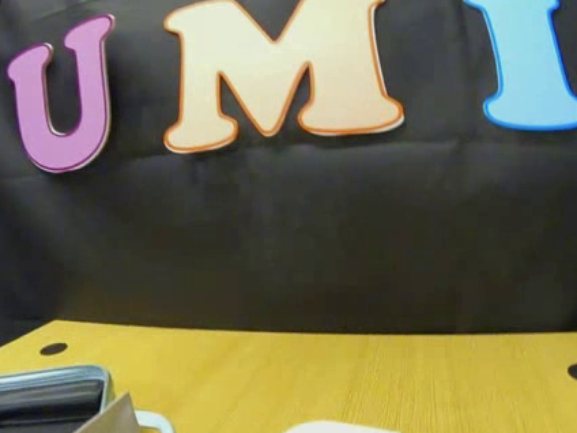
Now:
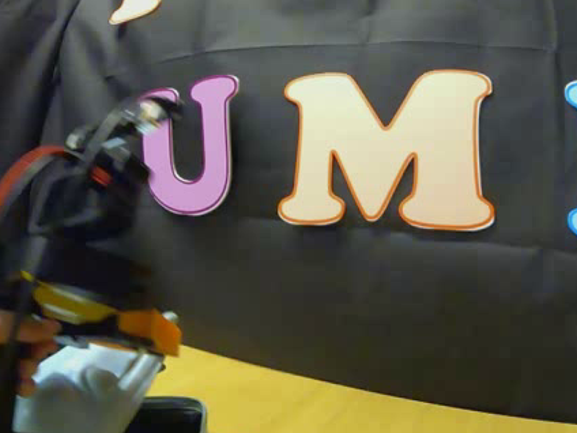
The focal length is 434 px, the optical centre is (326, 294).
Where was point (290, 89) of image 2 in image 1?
[170, 20]
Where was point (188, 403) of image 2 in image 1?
[92, 372]
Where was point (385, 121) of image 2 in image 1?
[274, 36]
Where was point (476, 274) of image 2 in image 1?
[393, 177]
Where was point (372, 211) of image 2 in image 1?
[268, 126]
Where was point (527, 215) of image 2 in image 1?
[439, 110]
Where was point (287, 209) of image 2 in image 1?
[174, 138]
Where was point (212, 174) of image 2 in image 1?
[91, 120]
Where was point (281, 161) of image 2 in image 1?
[164, 94]
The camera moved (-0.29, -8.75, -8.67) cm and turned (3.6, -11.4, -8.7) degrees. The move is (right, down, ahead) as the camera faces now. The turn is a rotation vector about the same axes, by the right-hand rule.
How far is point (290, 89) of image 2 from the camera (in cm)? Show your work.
In image 1: (170, 20)
Lens distortion: too large to triangulate
Depth by eye ~ 72.4 cm
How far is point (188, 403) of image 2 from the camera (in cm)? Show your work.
In image 1: (92, 372)
Lens distortion: too large to triangulate
Depth by eye ~ 56.3 cm
